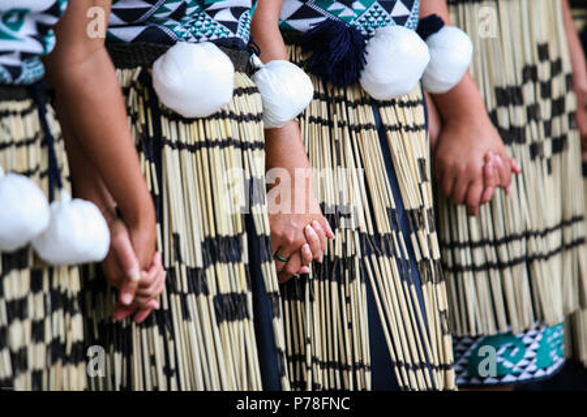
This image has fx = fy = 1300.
the piupiu flax skirt at 371,252 rearward offset from the spot at pixel 129,197: 0.32 m.
est. distance the white pompom at 193,78 to the piupiu flax skirt at 371,252: 0.45 m.
est. distance the spot at pixel 142,98 to the navy blue tassel at 334,52: 0.33 m.
camera range to the spot at pixel 461,125: 2.21 m.
estimated 3D distance, the spot at pixel 129,197 to the spot at pixel 461,125: 0.77 m.
